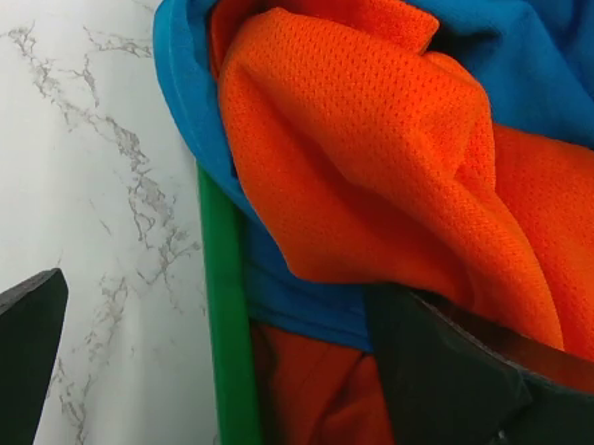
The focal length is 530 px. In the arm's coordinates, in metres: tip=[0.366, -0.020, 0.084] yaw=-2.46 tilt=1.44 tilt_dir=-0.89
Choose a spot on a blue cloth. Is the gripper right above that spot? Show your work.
Blue cloth: pixel (511, 30)
Spot straight below the gripper: (211, 302)
Gap right in the image ≈ 0.065 m
Gap up in the image ≈ 0.035 m
Image right, in the arm's axes = (cos(yaw), sin(yaw)) = (cos(-2.46), sin(-2.46)) = (-0.777, -0.630)
Image up, in the arm's axes = (-sin(yaw), cos(yaw)) = (0.630, -0.777)
Move = gap right · image right + gap up · image up = 0.065 · (-0.777, -0.630) + 0.035 · (0.630, -0.777) = (-0.028, -0.068) m
Goal = tip + move = (0.366, -0.020) + (-0.028, -0.068) = (0.338, -0.088) m
Distance to move = √((-0.028)² + (-0.068)²) = 0.074 m
Lined up (within 0.02 m)? 0.074 ≥ 0.02, so no
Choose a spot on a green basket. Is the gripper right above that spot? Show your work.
Green basket: pixel (228, 331)
Spot straight below the gripper: (211, 302)
Gap right in the image ≈ 0.005 m
Gap up in the image ≈ -0.008 m
Image right, in the arm's axes = (cos(yaw), sin(yaw)) = (cos(-2.46), sin(-2.46)) = (-0.777, -0.630)
Image up, in the arm's axes = (-sin(yaw), cos(yaw)) = (0.630, -0.777)
Move = gap right · image right + gap up · image up = 0.005 · (-0.777, -0.630) + (-0.008) · (0.630, -0.777) = (-0.009, 0.003) m
Goal = tip + move = (0.366, -0.020) + (-0.009, 0.003) = (0.357, -0.017) m
Distance to move = √((-0.009)² + 0.003²) = 0.009 m
Lined up (within 0.02 m)? 0.009 < 0.02, so yes
